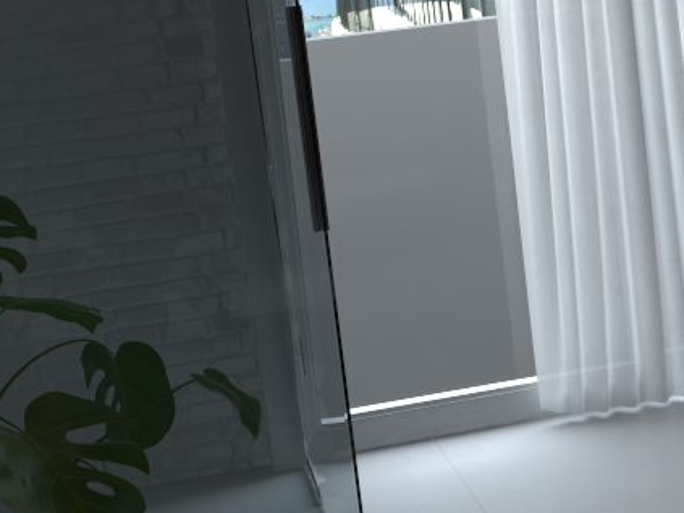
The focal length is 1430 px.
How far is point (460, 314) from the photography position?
4150 mm

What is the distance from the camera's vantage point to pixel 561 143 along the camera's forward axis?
3.96m

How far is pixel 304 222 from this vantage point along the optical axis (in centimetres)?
277

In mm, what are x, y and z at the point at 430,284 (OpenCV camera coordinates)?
(258, 78, 4124)

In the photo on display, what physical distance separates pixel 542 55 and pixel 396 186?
56 centimetres

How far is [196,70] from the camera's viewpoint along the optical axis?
8.84ft

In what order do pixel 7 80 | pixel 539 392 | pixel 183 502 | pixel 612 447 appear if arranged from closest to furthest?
pixel 7 80, pixel 183 502, pixel 612 447, pixel 539 392

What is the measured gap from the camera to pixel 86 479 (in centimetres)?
178

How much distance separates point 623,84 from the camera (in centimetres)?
399

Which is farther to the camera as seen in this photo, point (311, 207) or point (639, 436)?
point (639, 436)

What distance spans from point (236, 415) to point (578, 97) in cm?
161

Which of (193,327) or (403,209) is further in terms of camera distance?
(403,209)

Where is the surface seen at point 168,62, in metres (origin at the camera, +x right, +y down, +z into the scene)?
(-0.32, -0.36, 2.69)

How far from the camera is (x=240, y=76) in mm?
2708

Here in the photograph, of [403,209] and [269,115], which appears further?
[403,209]

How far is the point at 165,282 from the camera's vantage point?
2.75 meters

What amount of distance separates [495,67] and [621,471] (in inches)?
47.0

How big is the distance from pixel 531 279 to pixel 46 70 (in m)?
1.80

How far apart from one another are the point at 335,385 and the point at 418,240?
1322mm

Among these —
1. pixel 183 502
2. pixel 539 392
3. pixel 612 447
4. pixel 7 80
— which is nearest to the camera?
pixel 7 80

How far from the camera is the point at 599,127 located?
13.1 feet

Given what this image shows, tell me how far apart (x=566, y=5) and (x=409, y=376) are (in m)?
1.15

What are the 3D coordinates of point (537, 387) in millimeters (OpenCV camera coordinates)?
(571, 381, 4159)
